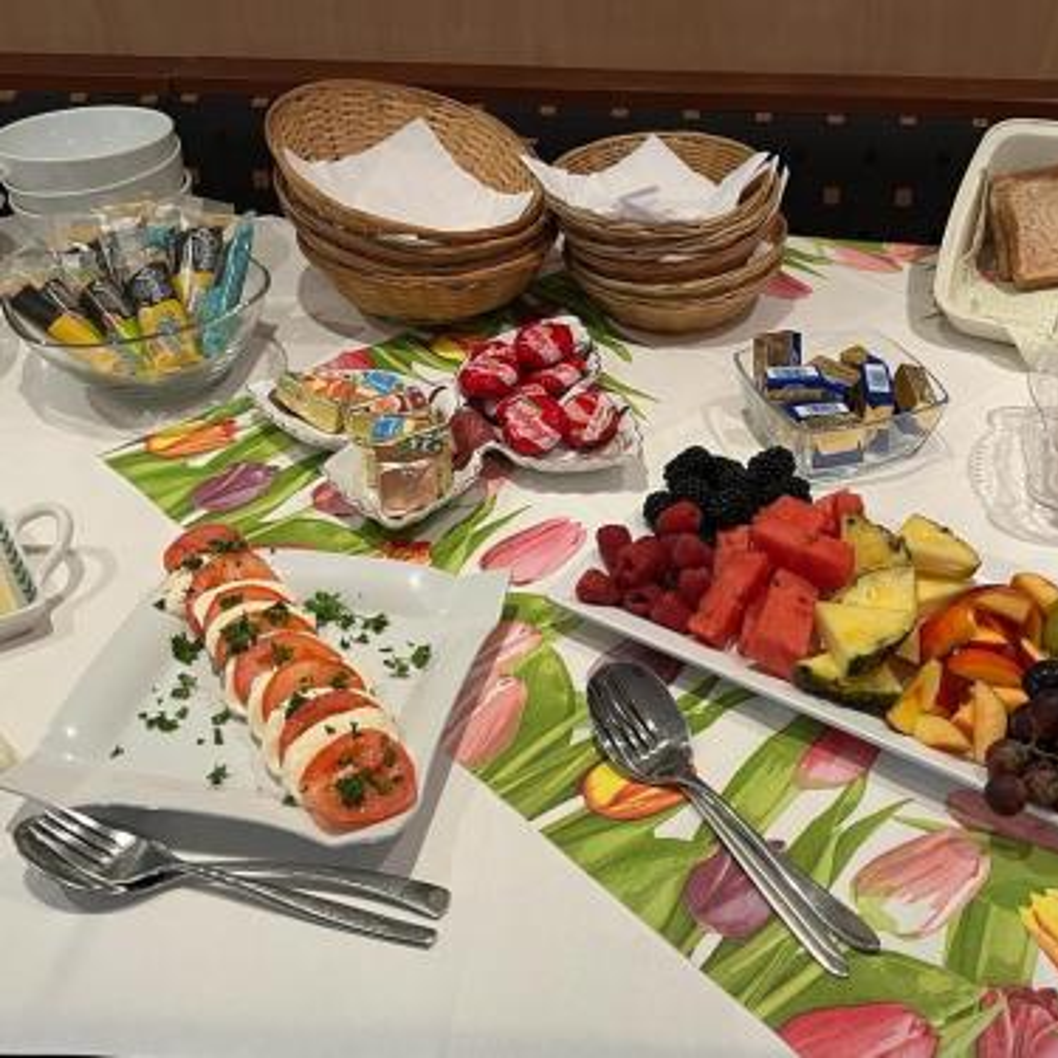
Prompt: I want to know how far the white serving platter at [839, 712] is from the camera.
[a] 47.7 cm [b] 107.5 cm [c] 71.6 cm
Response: b

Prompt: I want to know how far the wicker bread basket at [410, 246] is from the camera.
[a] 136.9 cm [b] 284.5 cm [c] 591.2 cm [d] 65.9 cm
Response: a

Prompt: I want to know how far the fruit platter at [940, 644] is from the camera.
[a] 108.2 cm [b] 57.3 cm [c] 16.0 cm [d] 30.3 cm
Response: a

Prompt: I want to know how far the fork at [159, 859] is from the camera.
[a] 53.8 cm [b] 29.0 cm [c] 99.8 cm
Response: c

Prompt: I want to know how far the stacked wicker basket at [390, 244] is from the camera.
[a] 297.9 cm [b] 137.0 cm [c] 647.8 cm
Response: b

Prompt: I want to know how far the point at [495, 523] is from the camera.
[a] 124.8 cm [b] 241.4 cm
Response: a

